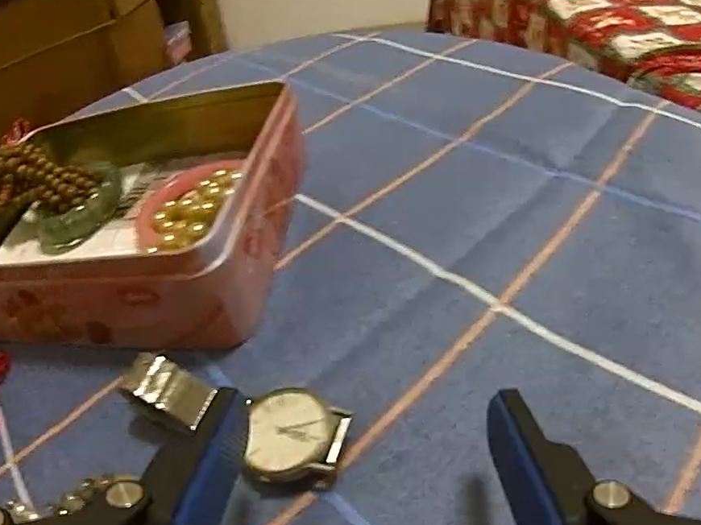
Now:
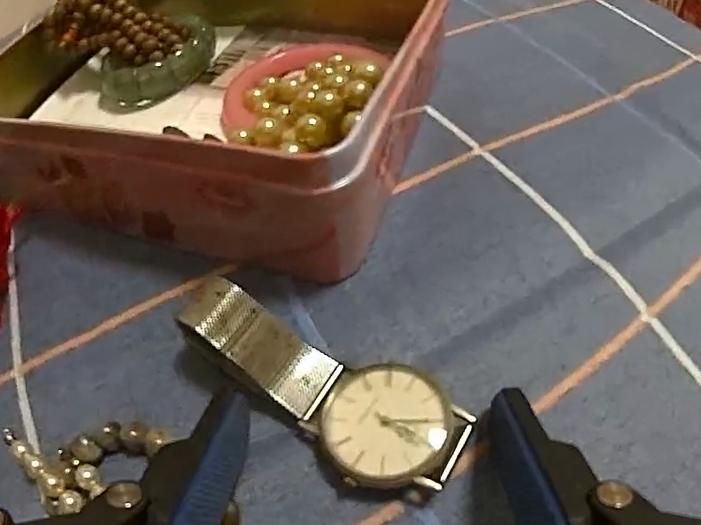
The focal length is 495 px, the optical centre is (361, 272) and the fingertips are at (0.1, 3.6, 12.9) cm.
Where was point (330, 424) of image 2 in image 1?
[243, 442]
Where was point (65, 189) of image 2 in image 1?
[23, 317]
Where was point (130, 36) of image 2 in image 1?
[53, 188]
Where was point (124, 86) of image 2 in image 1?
[56, 231]
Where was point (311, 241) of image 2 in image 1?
[207, 316]
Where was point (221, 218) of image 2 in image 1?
[140, 314]
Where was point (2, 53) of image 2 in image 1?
out of view
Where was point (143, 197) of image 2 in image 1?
[82, 312]
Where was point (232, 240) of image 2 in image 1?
[153, 330]
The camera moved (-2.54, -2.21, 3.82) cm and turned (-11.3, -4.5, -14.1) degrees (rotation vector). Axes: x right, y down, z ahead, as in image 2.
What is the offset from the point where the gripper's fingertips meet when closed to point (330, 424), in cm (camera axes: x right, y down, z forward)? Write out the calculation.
Same point in image 1: (243, 442)
Lens distortion: small
Corrected for the turn = (243, 442) rotated by (11.3, 4.5, 14.1) degrees = (263, 311)
Disparity in y = 311 − 424 = -113 px
Pixels from centre = 311 − 272 = 39 px
Depth = (focal length × move down − pixels from centre × move ahead) ÷ disparity = (495 × (-2.21) − 39 × 3.82) ÷ (-113) = (-1093.95 − 148.98) ÷ (-113) = -1242.93 ÷ (-113) = 11.0 cm
Right of the camera = (x − centre x) × depth ÷ focal length = (330 − 361) × 11.0 ÷ 495 = -0.7 cm
Down from the camera = (y − centre y) × depth ÷ focal length = (424 − 272) × 11.0 ÷ 495 = 3.4 cm
Offset = (right, down, depth) − fingertips = (-0.7, 3.4, 11.0) − (0.1, 3.6, 12.9) = (-0.8, -0.2, -1.9) cm
Is that point where the fingertips would close? yes
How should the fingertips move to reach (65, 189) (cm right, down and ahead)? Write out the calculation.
Same point in image 1: (23, 317)
Lens distortion: too large to triangulate
Depth by eye ≈ 15.3 cm
Right of the camera ≈ -10.6 cm
Down from the camera ≈ -3.0 cm
Offset = (right, down, depth) − fingertips = (-10.6, -3.0, 15.3) − (0.1, 3.6, 12.9) = (-10.7, -6.6, 2.4) cm
Is that point where the fingertips would close? no
